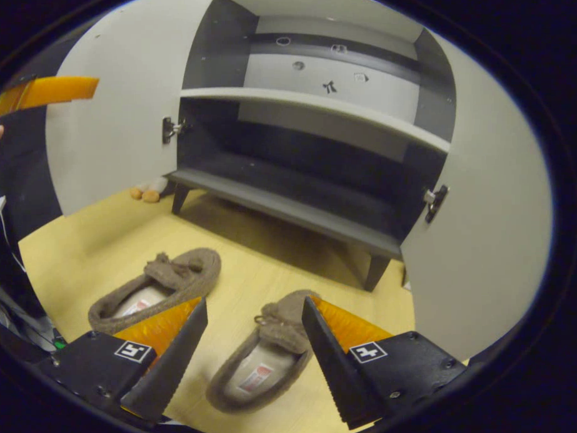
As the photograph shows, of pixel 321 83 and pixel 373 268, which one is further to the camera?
pixel 321 83

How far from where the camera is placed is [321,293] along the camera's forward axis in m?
0.298

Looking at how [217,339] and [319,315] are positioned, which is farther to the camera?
[217,339]

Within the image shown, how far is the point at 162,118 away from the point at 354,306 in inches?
19.23

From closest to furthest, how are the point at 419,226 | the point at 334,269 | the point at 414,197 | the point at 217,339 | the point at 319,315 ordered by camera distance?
the point at 319,315 → the point at 217,339 → the point at 419,226 → the point at 414,197 → the point at 334,269

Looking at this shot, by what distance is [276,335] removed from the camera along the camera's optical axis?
0.550ft

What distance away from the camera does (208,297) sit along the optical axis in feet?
0.783

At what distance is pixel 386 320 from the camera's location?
26.3cm

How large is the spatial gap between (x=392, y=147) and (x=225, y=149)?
1.417 ft

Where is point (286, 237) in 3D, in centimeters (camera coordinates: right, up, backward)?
(-0.3, -4.9, -41.1)

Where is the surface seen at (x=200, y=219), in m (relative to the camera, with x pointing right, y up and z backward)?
(-0.186, -0.006, -0.395)

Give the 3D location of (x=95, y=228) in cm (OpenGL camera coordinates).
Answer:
(-39.9, -2.2, -27.2)

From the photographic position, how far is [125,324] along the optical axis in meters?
0.116

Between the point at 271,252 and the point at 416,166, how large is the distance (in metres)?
0.331

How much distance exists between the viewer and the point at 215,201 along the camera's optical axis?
1.559 feet

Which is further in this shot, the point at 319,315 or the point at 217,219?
the point at 217,219

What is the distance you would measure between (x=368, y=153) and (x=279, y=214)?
0.315 metres

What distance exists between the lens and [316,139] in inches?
18.38

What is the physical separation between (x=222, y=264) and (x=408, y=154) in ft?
1.514

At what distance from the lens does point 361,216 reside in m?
0.334

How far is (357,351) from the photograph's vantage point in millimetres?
66

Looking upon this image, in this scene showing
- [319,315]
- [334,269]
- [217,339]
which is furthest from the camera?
[334,269]

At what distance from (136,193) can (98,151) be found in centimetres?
25.0
